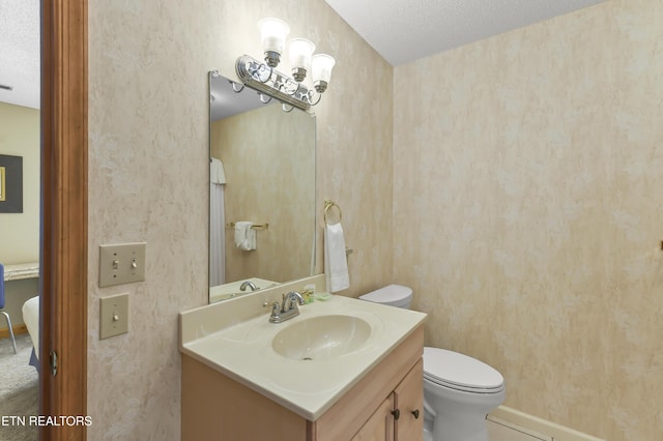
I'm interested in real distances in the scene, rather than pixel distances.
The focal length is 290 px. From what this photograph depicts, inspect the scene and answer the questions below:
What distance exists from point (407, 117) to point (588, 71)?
3.35 ft

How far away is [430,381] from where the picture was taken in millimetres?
1464

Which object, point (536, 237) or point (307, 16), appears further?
point (536, 237)

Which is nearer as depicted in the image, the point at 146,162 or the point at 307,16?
the point at 146,162

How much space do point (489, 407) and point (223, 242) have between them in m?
1.44

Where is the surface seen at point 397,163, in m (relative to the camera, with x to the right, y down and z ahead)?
(0.50, -0.44, 2.20)

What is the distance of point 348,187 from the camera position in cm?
174

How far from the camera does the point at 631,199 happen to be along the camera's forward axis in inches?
59.4

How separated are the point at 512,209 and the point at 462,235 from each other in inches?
13.0

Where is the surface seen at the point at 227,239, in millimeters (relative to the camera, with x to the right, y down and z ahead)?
(-395, 73, 1096)

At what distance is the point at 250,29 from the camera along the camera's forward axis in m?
1.14

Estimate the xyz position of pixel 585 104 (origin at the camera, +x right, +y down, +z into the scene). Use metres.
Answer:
(1.41, -0.65, 1.60)

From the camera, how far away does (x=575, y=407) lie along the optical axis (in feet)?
5.37

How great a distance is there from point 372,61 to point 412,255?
138 centimetres

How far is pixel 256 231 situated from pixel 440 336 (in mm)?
1554

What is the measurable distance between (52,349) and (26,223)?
4.30 feet

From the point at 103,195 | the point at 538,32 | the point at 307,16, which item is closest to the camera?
the point at 103,195

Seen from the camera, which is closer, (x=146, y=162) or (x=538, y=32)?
(x=146, y=162)

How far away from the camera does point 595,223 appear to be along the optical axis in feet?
5.19

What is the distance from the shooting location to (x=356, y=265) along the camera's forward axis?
1816 mm

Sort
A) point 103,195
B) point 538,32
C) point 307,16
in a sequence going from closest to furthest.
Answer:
point 103,195 → point 307,16 → point 538,32

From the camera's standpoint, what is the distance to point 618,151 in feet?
5.02

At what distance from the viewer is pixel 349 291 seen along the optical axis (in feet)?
5.76
